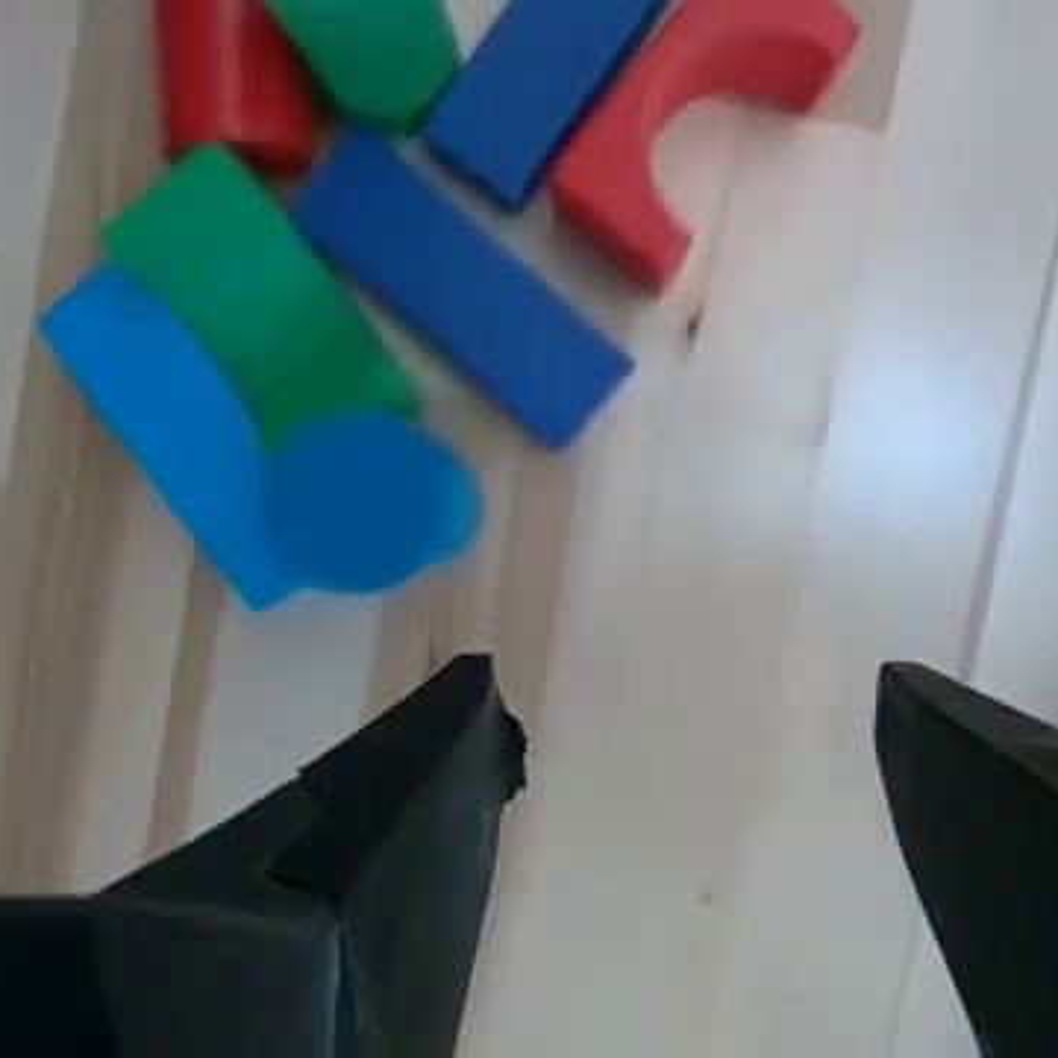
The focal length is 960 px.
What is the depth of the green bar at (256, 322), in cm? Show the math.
True span ≈ 2.8 cm
Edges: (216, 356), (322, 267)
Span in the image = √((322 - 216)² + (356 - 267)²) = 138 px
Depth = focal length · true span / span in the image = 960 · 2.8 / 138 = 19.5 cm
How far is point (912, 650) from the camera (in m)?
0.215
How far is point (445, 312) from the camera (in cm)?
19.5
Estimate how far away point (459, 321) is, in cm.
19.5
